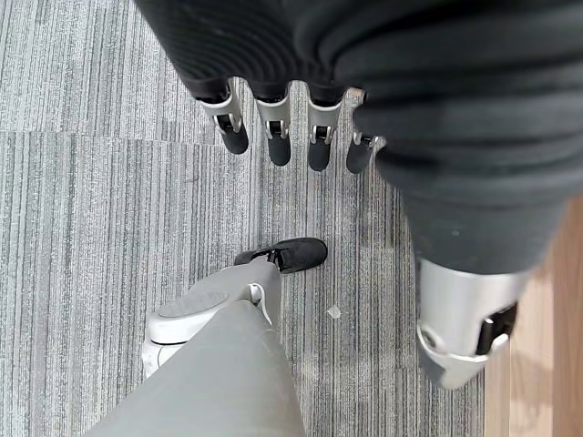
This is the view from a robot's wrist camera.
Operator: how far away is the surface at (x=85, y=188) from the camera in this shot
Measure in m.
Robot: 0.543
Operator: What is the distance between the camera and the surface at (x=387, y=141) (m)?
Robot: 0.069
Operator: Find the distance between the surface at (x=242, y=200) and the surface at (x=85, y=188). Measure in m.
Robot: 0.292
Operator: how far between the surface at (x=104, y=355) and the surface at (x=387, y=141)
Measure in m.
Robot: 0.657
Operator: Give me the range from the camera to the surface at (x=57, y=107). Measure in m.
Robot: 0.541
